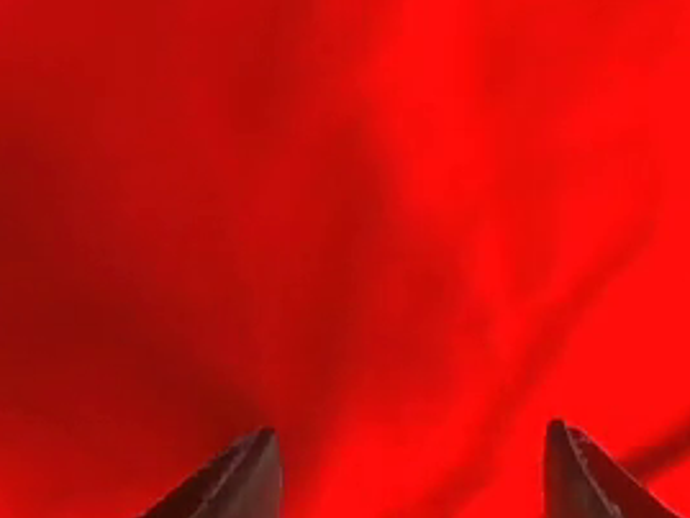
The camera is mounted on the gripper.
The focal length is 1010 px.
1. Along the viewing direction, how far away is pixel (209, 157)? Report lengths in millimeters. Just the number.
134
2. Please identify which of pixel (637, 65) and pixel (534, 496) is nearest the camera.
pixel (637, 65)
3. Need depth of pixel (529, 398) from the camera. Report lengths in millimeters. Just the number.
168
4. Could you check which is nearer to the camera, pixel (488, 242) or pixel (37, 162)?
pixel (37, 162)
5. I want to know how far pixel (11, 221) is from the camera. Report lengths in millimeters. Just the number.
131
